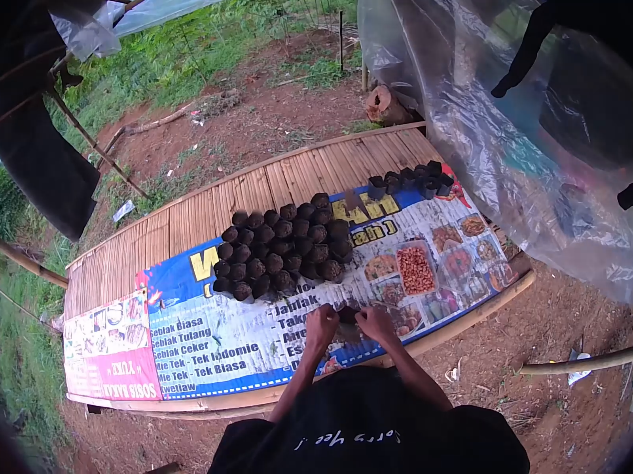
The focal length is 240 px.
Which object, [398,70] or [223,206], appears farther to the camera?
[398,70]

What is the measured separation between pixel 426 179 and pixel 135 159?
14.500 ft

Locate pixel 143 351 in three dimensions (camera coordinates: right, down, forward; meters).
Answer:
(-0.703, 0.459, 0.711)

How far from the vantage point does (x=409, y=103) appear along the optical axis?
1.13 meters

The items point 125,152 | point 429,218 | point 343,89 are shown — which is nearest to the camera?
point 429,218

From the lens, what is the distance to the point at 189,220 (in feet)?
3.12

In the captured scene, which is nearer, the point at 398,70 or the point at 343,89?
the point at 398,70

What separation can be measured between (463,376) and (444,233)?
109.1 centimetres

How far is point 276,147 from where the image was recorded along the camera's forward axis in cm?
238.1

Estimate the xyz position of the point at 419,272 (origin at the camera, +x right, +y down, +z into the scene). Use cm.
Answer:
(31.2, 10.9, 68.8)

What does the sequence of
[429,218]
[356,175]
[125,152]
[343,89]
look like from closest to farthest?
[429,218], [356,175], [343,89], [125,152]

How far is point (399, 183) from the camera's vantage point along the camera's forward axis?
817 mm

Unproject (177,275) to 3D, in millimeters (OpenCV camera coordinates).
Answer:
(-546, 149, 830)

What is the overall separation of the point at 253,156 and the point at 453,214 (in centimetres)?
215.4

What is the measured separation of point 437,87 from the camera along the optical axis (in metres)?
0.81

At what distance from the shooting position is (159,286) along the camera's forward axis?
0.82 m

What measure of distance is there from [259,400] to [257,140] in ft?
8.41

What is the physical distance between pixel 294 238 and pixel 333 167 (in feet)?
1.19

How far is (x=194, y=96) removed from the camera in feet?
12.78

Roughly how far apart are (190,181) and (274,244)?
7.258 ft

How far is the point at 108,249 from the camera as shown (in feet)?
3.19

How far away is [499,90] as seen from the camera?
47.6cm

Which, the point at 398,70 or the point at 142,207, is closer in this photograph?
the point at 398,70
